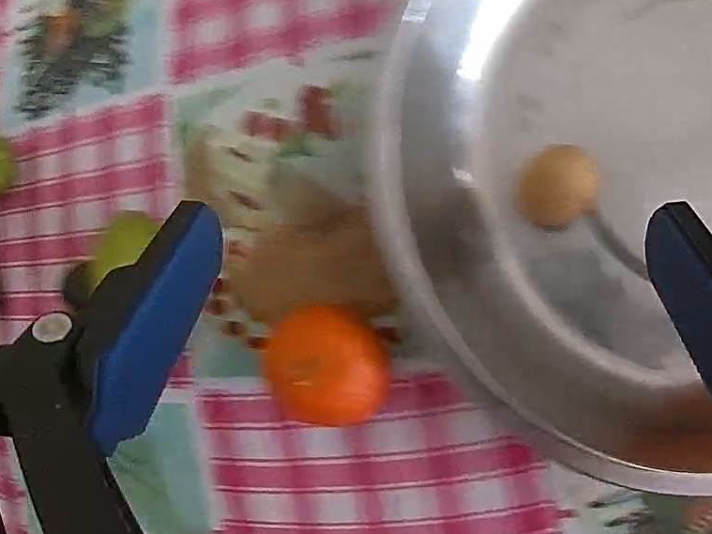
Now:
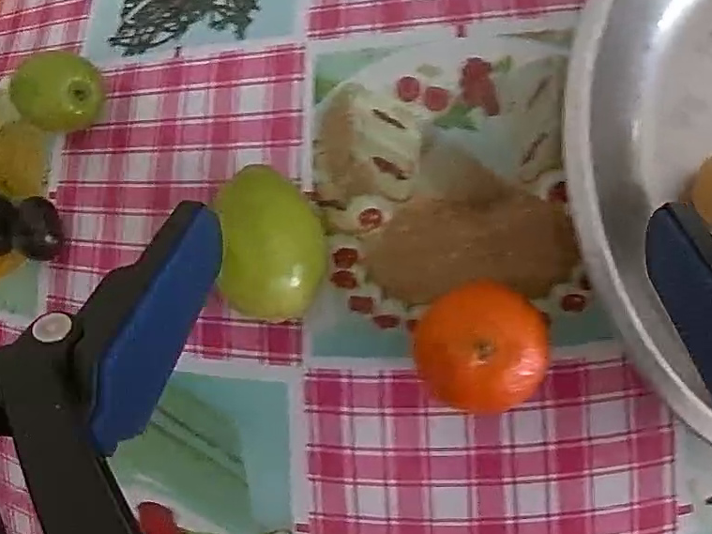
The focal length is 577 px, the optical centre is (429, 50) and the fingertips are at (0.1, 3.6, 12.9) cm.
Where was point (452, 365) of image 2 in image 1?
[286, 383]
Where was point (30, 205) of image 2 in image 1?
out of view
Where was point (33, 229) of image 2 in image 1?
out of view
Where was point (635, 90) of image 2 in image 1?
[457, 98]
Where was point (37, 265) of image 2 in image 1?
out of view
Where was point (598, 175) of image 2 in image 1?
[408, 191]
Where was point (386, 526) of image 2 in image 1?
[290, 531]
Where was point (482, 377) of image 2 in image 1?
[312, 395]
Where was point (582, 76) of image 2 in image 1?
[382, 96]
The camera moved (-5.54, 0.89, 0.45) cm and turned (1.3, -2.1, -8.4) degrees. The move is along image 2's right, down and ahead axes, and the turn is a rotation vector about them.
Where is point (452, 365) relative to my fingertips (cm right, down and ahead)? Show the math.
Same point in image 1: (286, 383)
Lens distortion: too large to triangulate
Depth by eye ~ 13.8 cm
Right of the camera ~ 0.6 cm
Down from the camera ~ 8.4 cm
Offset = (right, down, depth) - fingertips = (0.6, 8.4, 13.8) - (0.1, 3.6, 12.9) = (0.5, 4.8, 0.9) cm
Would the fingertips close on that exact spot? no
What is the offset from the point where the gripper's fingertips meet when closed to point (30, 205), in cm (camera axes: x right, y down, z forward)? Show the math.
Same point in image 1: out of view, so can't triangulate
Depth by eye ~ 19.3 cm
Right of the camera ~ -16.7 cm
Down from the camera ~ 6.5 cm
Offset = (right, down, depth) - fingertips = (-16.7, 6.5, 19.3) - (0.1, 3.6, 12.9) = (-16.8, 2.9, 6.4) cm
Would the fingertips close on that exact spot? no
